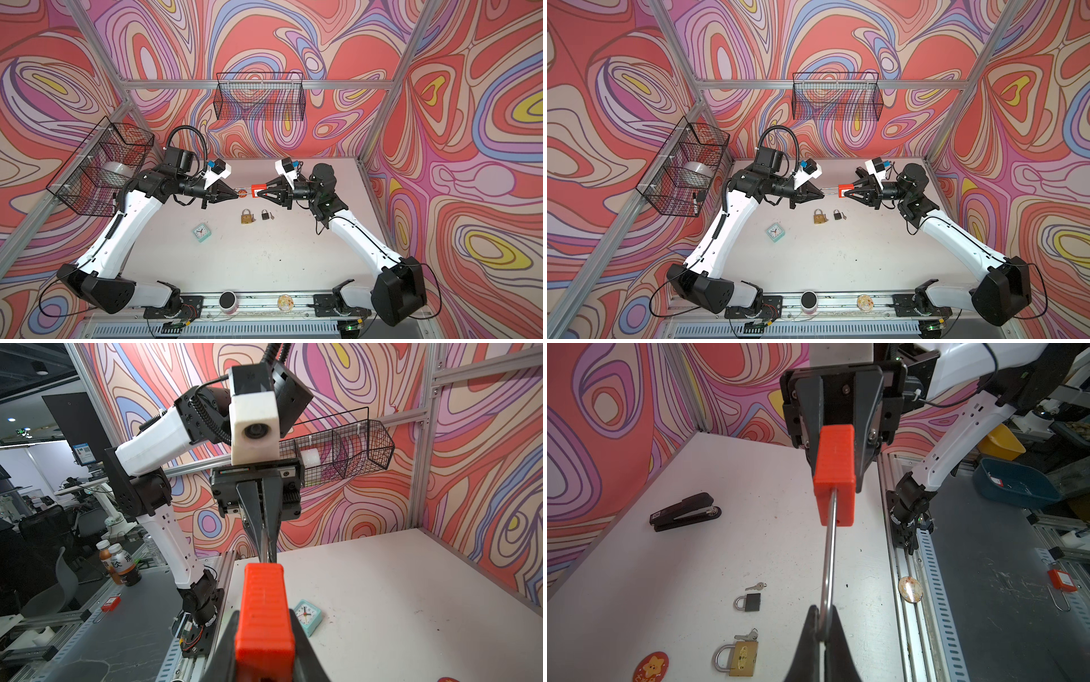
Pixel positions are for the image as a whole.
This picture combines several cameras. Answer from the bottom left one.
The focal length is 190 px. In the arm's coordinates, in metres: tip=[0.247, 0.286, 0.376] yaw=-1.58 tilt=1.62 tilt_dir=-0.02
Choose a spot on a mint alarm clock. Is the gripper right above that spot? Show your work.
Mint alarm clock: at (307, 614)
Spot straight below the gripper: (258, 620)
Offset right in the image ≈ 0.065 m
Offset up in the image ≈ 0.269 m
Image right, in the arm's axes = (cos(yaw), sin(yaw)) = (cos(-1.58), sin(-1.58)) = (-0.009, -1.000)
Image up, in the arm's axes = (-sin(yaw), cos(yaw)) = (1.000, -0.009)
Move = offset right × image right + offset up × image up = 0.065 × (-0.009, -1.000) + 0.269 × (1.000, -0.009) = (0.268, -0.067) m
Target = tip + move = (0.247, 0.286) + (0.268, -0.067) = (0.515, 0.219) m
Distance to move = √(0.268² + (-0.067)²) = 0.276 m
Lined up (within 0.02 m)? 0.276 ≥ 0.02, so no
